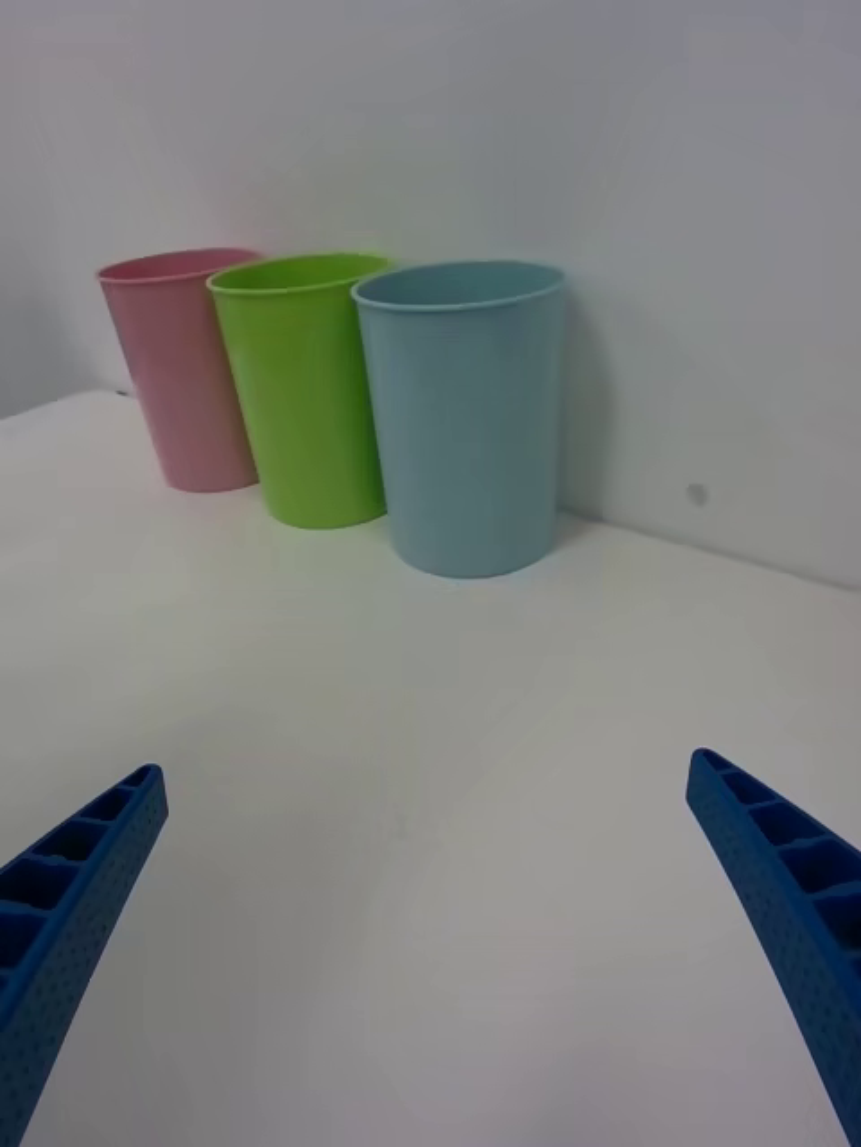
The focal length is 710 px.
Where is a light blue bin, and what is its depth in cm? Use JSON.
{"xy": [465, 388], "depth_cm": 49.8}
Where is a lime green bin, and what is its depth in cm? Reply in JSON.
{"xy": [295, 348], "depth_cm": 57.4}
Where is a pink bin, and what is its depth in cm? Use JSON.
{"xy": [165, 319], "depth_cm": 65.9}
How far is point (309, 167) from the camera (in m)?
0.655
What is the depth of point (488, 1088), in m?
0.283
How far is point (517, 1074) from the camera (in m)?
0.286
